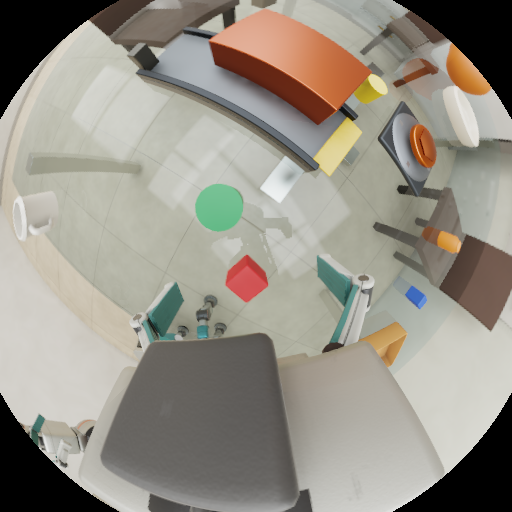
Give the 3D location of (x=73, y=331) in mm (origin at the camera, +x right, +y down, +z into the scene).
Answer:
(-2051, 849, 1047)

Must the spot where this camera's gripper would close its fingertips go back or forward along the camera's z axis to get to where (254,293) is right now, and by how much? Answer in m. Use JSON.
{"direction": "forward", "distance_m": 0.044}

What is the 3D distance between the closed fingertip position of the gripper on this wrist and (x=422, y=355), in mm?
1398

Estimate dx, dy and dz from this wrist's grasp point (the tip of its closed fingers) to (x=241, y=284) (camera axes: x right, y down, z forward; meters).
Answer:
(-0.008, 0.011, 0.038)

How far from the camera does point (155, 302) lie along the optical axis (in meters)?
0.130

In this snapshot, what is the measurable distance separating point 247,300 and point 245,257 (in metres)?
0.056

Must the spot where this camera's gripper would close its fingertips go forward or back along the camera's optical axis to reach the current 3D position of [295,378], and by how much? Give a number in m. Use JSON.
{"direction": "back", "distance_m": 0.131}

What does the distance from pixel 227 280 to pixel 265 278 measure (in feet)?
0.158

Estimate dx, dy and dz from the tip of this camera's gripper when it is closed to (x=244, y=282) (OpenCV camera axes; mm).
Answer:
(-5, 8, 38)

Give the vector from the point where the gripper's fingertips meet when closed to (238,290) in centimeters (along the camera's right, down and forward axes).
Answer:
(-1.2, 1.9, 4.1)

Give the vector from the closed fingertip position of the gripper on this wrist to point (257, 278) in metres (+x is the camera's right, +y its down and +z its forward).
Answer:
(0.011, 0.003, 0.037)

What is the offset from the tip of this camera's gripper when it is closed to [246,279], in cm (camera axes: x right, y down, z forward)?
(-0.2, 0.4, 3.6)

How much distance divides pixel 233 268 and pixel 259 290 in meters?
0.046

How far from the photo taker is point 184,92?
0.446ft

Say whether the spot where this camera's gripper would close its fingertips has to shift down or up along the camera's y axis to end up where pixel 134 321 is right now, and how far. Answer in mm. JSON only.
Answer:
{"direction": "down", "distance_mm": 26}

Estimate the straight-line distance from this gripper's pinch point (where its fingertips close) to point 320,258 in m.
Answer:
0.074

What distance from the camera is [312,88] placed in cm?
10.5

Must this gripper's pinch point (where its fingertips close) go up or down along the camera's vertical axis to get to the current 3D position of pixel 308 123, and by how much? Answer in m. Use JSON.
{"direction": "up", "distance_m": 0.183}

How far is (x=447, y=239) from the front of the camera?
223mm

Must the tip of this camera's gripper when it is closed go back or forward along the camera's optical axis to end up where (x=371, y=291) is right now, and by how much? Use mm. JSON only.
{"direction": "back", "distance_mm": 69}
